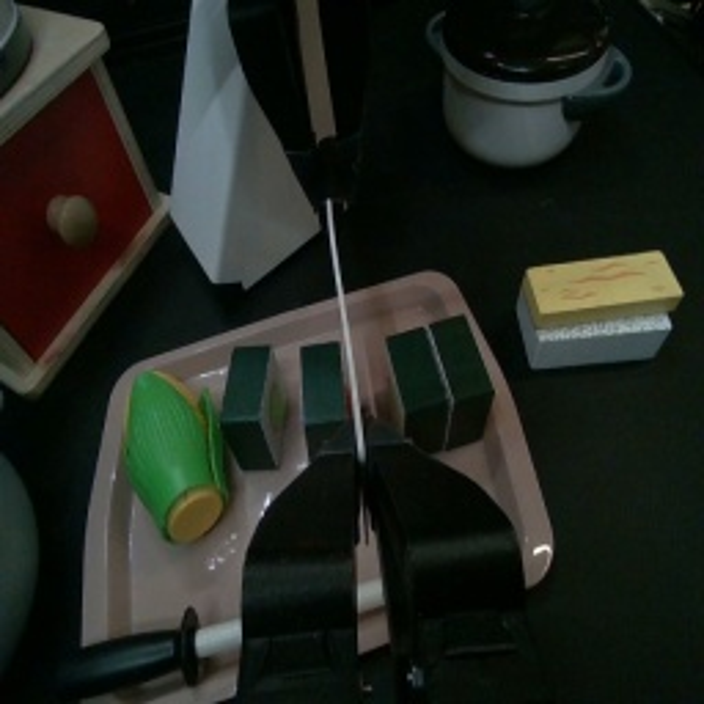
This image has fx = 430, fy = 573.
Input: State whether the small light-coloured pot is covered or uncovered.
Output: Covered with a lid
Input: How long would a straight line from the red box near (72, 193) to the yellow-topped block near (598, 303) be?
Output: 320mm
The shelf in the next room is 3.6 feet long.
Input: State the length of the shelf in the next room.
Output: The shelf in the next room is 3.6 feet long.
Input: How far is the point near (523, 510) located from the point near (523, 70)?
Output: 213mm
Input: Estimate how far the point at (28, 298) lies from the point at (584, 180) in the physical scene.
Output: 386mm
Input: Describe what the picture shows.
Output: A black gripper holds a thin white blade over a pinkish tray with toy corn and dark green blocks, with a red-fronted box, a small lidded pot and a yellow-topped block around it on a dark surface.
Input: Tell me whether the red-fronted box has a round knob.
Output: Yes, it does.
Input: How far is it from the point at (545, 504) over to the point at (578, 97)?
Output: 207mm
